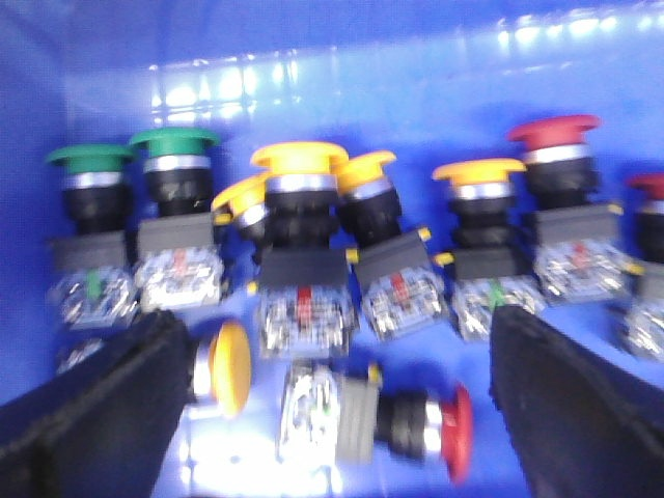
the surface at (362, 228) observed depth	9 inches.
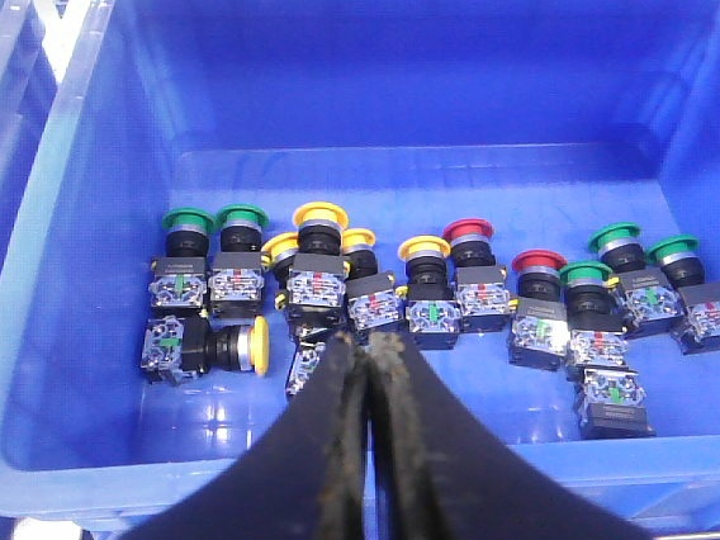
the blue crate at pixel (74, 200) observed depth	12 inches.
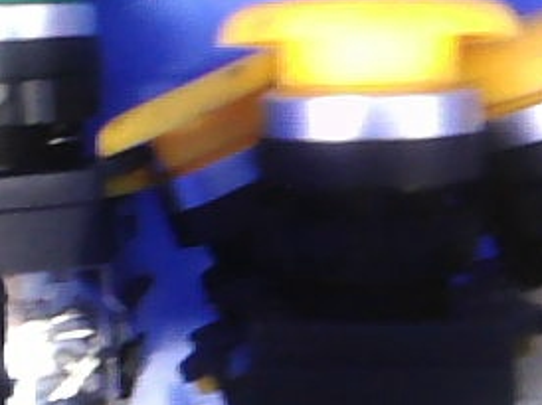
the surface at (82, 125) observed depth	6 inches.
